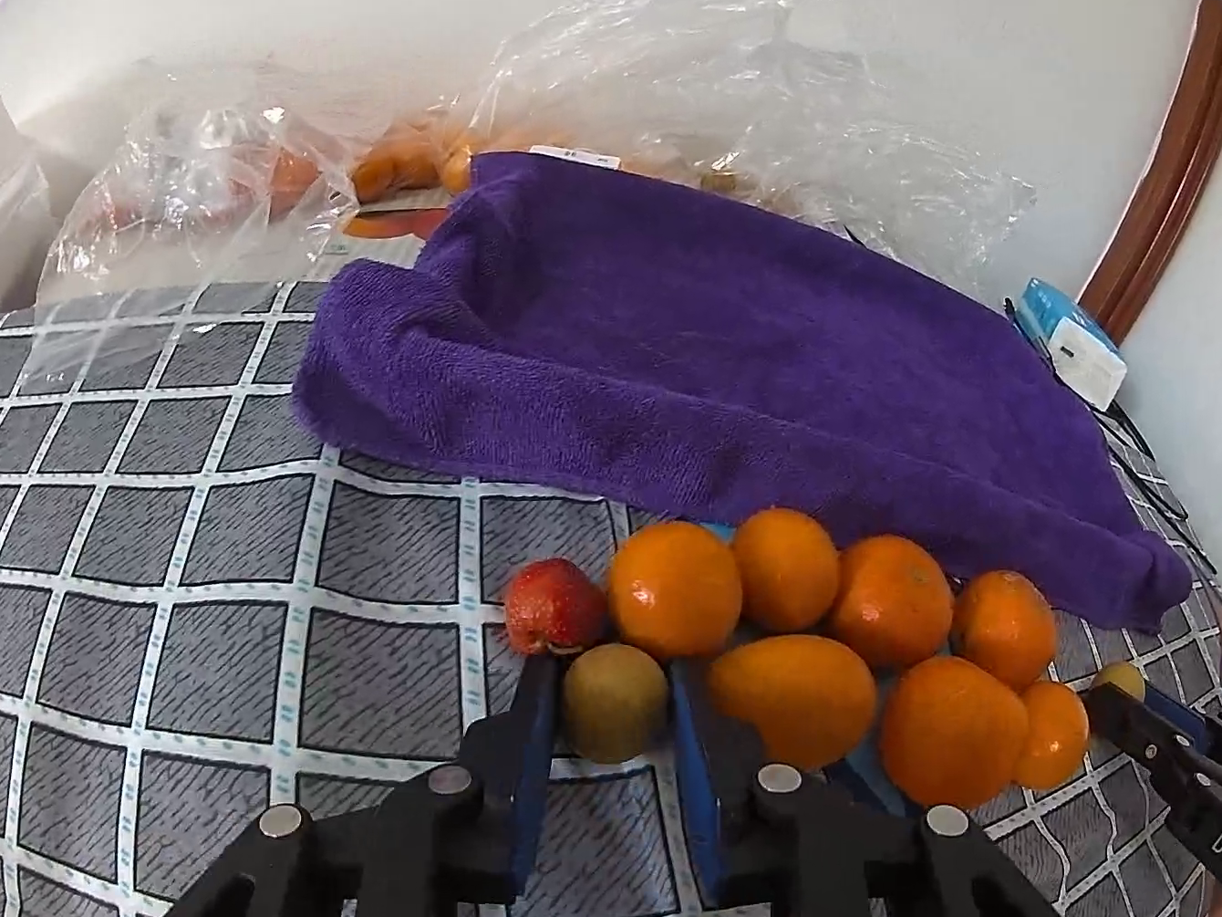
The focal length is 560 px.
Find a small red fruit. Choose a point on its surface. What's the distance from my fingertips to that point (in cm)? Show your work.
Where the fingertips would meet: pixel (610, 677), depth ≈ 13.1 cm
Small red fruit: pixel (552, 603), depth ≈ 11.6 cm
Ahead = object depth - fingertip depth = 11.6 - 13.1 = -1.5 cm
Right of the fingertips ≈ -1.2 cm
Down from the fingertips ≈ -2.0 cm
Total distance = √(ahead² + right² + down²) = √((-1.5)² + (-1.2)² + (-2.0)²) = 2.8 cm
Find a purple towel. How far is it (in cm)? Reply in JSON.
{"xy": [663, 348], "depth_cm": 21.1}
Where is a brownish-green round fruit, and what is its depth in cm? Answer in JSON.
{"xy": [617, 689], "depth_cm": 10.8}
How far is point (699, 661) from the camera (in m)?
0.117
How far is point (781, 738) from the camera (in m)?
0.108
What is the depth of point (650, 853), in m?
0.103
